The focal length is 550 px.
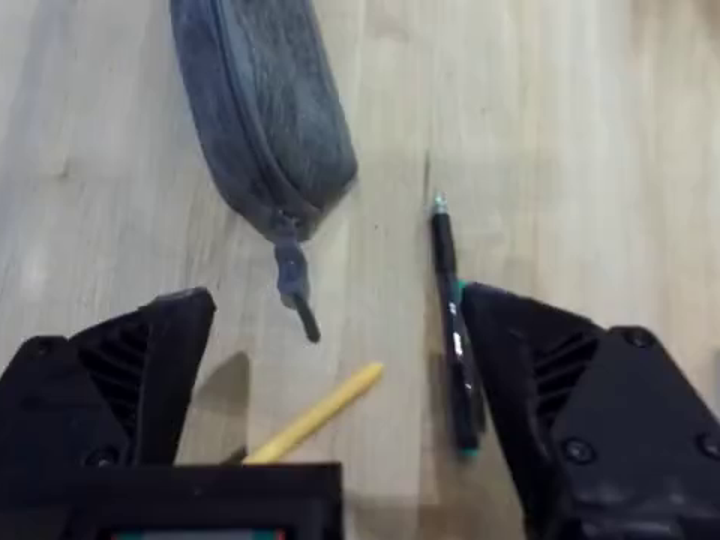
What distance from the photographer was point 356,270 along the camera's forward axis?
12.23 inches

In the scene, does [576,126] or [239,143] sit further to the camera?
[576,126]

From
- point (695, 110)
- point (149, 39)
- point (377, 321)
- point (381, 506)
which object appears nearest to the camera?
point (381, 506)

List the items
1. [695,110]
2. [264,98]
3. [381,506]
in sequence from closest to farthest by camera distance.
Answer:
[264,98] < [381,506] < [695,110]

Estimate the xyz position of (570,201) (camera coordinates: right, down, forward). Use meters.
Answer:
(0.126, -0.041, 0.335)

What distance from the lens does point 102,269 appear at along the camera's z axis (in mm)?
297

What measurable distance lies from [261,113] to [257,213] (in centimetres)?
6.4

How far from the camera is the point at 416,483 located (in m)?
0.285

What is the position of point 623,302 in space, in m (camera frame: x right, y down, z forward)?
(0.150, 0.018, 0.322)

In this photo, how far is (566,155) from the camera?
1.126 feet

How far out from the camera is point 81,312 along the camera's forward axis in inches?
11.43

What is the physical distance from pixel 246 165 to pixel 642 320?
236 mm

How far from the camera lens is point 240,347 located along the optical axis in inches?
11.56

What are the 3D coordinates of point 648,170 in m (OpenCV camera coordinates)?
(0.177, -0.062, 0.346)

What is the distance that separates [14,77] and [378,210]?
9.23 inches

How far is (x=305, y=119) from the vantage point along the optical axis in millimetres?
268

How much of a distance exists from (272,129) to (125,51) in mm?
153

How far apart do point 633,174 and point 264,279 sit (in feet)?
0.765

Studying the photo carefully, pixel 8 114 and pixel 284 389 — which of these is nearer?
pixel 284 389

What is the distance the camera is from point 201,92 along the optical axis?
0.890 ft

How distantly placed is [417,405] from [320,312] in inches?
2.84

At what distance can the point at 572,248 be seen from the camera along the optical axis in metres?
0.327

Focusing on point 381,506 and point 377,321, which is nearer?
point 381,506
